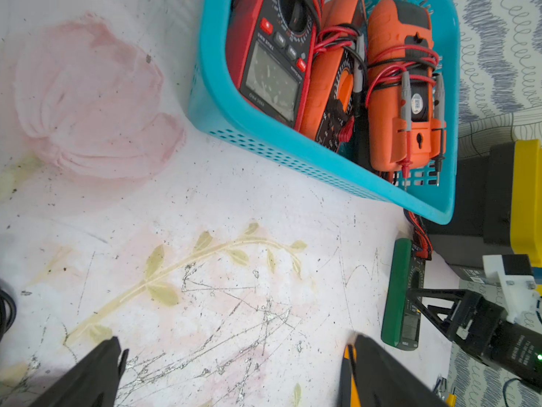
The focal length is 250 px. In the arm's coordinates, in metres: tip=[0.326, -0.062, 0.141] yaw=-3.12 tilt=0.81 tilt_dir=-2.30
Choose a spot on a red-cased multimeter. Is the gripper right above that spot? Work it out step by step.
Red-cased multimeter: pixel (272, 26)
Going straight down, the gripper lands at: (147, 294)
Offset right in the image ≈ 0.071 m
Offset up in the image ≈ 0.197 m
Image right, in the arm's axes = (cos(yaw), sin(yaw)) = (cos(-3.12), sin(-3.12)) = (-1.000, -0.022)
Image up, in the arm's axes = (-sin(yaw), cos(yaw)) = (0.022, -1.000)
Move = offset right × image right + offset up × image up = 0.071 × (-1.000, -0.022) + 0.197 × (0.022, -1.000) = (-0.067, -0.199) m
New position = tip + move = (0.326, -0.062) + (-0.067, -0.199) = (0.259, -0.261) m
Distance to move = √((-0.067)² + (-0.199)²) = 0.210 m
Lined up (within 0.02 m)? 0.210 ≥ 0.02, so no
